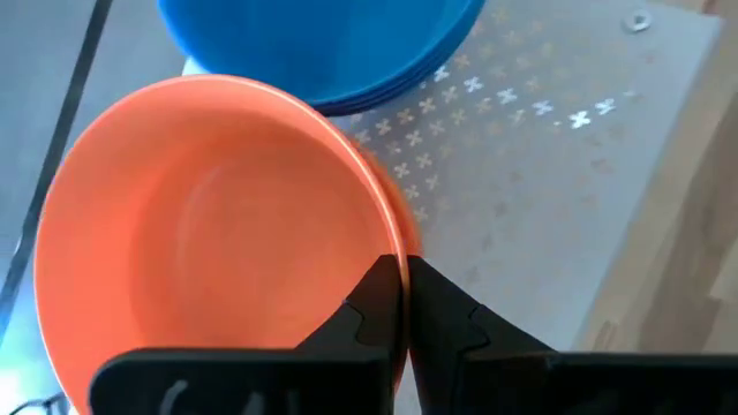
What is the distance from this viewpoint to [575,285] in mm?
157

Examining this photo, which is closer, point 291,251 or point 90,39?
point 291,251

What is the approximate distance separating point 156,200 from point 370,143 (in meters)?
0.09

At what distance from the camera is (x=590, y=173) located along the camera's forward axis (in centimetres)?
15.5

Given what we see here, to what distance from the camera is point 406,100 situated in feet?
0.57

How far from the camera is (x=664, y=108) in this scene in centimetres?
14.9

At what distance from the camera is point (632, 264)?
0.29 meters

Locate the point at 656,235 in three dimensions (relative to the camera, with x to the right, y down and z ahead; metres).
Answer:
(0.219, 0.020, 0.284)

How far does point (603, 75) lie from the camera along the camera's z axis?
155mm

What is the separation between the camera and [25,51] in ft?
4.32

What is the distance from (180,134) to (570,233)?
156mm

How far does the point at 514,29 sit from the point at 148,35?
1358 mm

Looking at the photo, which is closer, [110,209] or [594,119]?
[110,209]

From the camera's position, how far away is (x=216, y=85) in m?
0.11

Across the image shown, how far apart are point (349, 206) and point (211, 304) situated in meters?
0.07

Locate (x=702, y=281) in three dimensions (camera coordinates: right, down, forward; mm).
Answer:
(249, 54, 277)

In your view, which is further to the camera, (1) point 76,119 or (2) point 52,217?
(1) point 76,119

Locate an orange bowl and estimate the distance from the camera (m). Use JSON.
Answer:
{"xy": [208, 231], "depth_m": 0.145}
